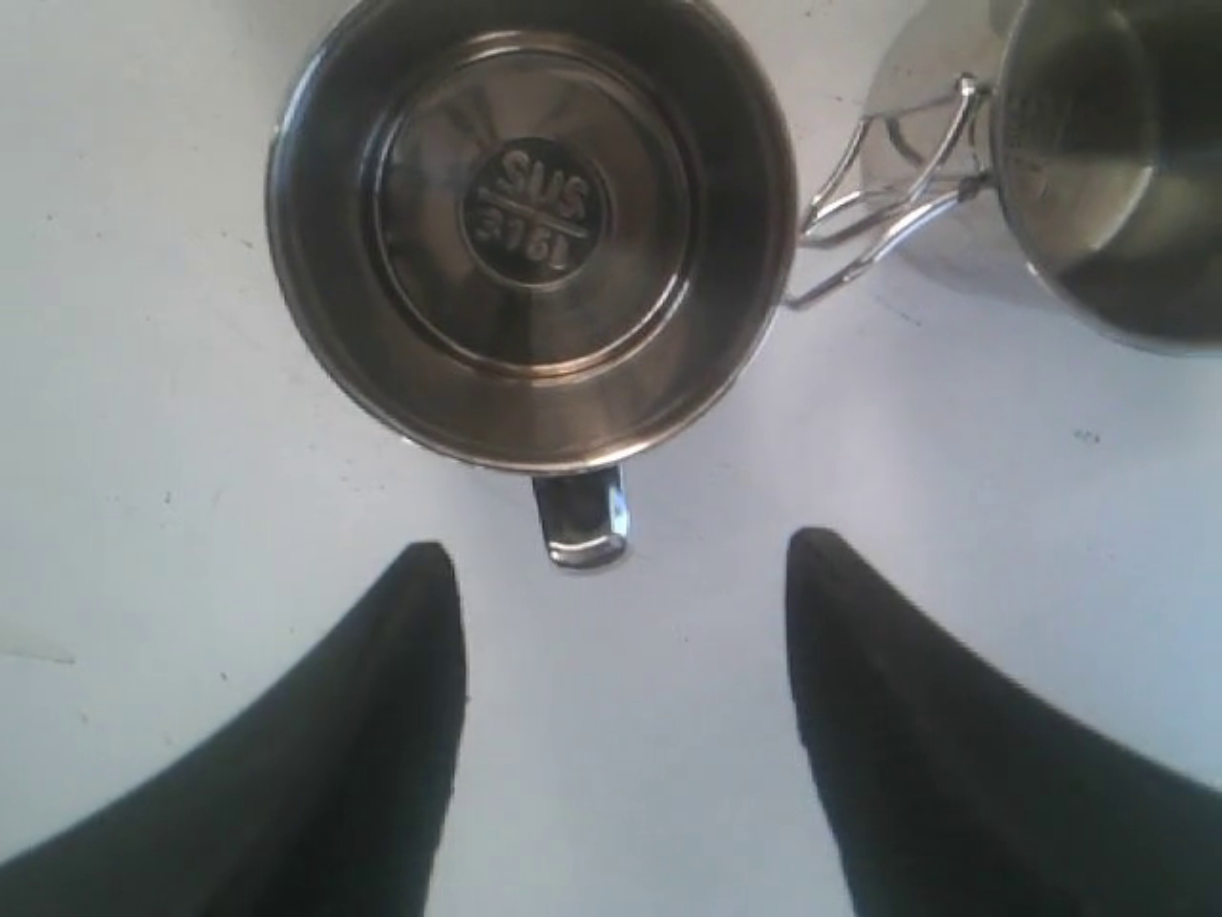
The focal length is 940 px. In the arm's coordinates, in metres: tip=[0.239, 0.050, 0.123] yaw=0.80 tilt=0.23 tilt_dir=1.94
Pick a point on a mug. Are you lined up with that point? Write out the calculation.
Mug: pixel (531, 213)
Where the gripper would land: (579, 570)
Offset right in the image ~ -0.006 m
Offset up in the image ~ 0.064 m
Image right, in the arm's axes = (cos(yaw), sin(yaw)) = (cos(0.80), sin(0.80)) = (0.697, 0.717)
Image up, in the arm's axes = (-sin(yaw), cos(yaw)) = (-0.717, 0.697)
Move = offset right * image right + offset up * image up = -0.006 * (0.697, 0.717) + 0.064 * (-0.717, 0.697) = (-0.050, 0.040) m
Goal = tip + move = (0.239, 0.050) + (-0.050, 0.040) = (0.189, 0.090) m
Distance to move = sqrt((-0.050)**2 + 0.040**2) = 0.064 m
Lined up (within 0.02 m)? 0.064 >= 0.02, so no
